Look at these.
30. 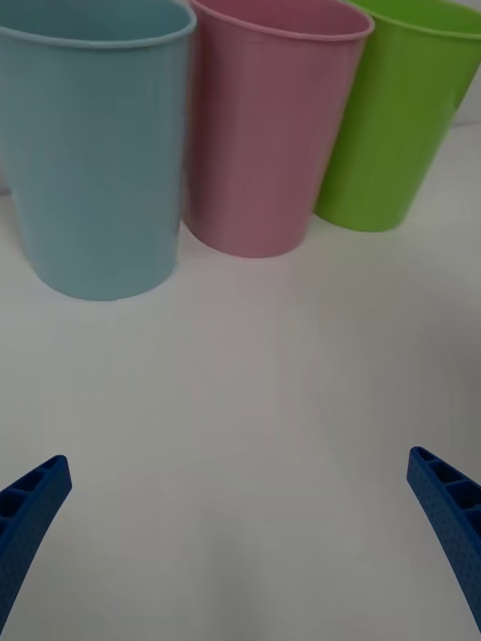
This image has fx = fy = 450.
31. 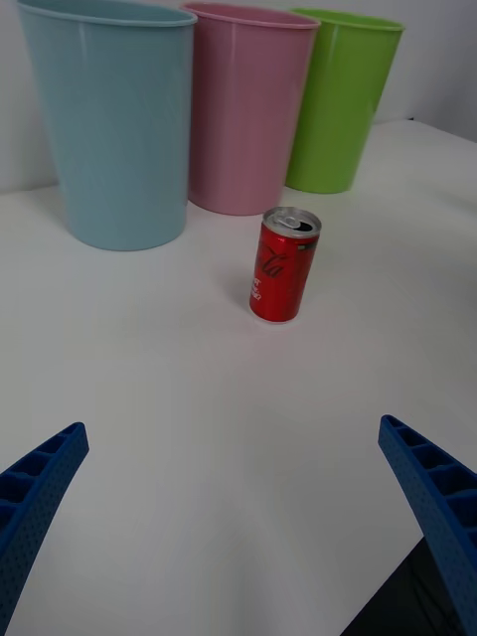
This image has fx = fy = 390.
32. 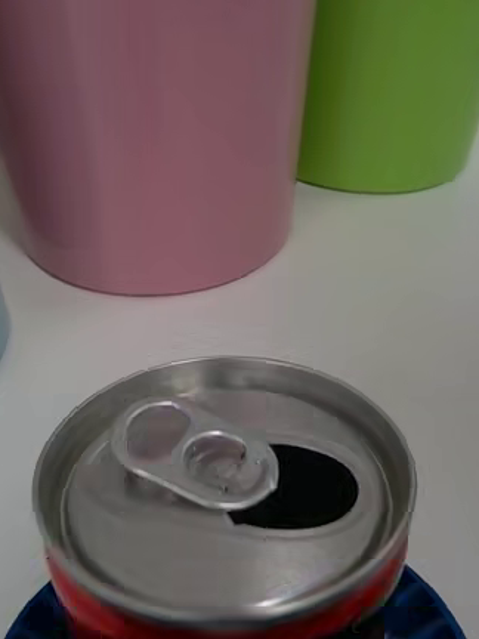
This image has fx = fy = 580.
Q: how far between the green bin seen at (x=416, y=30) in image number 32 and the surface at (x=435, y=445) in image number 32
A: In the real scene, the green bin seen at (x=416, y=30) in image number 32 and the surface at (x=435, y=445) in image number 32 are separated by 219 mm, point to point.
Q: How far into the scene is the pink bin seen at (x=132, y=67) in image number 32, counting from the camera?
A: As far as I can tell, the pink bin seen at (x=132, y=67) in image number 32 is 221 mm from the camera.
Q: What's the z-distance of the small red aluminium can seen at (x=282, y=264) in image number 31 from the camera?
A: The distance between the lens and the small red aluminium can seen at (x=282, y=264) in image number 31 is 344 mm.
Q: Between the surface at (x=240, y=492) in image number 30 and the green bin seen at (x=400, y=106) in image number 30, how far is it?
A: The distance from the green bin seen at (x=400, y=106) in image number 30 to the surface at (x=240, y=492) in image number 30 is 411 mm.
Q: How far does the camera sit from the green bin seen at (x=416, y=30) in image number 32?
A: The camera sees the green bin seen at (x=416, y=30) in image number 32 at a depth of 312 mm.
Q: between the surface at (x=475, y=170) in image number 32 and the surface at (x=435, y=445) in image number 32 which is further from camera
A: Seen from the camera, of the surface at (x=475, y=170) in image number 32 and the surface at (x=435, y=445) in image number 32 the further one is the surface at (x=475, y=170) in image number 32.
